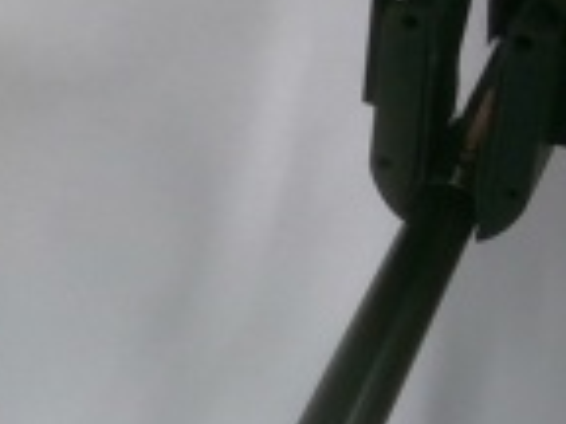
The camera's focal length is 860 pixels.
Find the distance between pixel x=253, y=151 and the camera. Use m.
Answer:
approx. 0.257 metres
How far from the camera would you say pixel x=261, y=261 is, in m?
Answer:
approx. 0.236 metres
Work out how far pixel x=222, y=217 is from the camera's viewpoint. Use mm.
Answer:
approx. 244 millimetres
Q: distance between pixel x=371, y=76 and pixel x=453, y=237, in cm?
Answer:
approx. 3.2 centimetres
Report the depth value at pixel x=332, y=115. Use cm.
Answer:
approx. 26.6 centimetres
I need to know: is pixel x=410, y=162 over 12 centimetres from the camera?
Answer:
yes
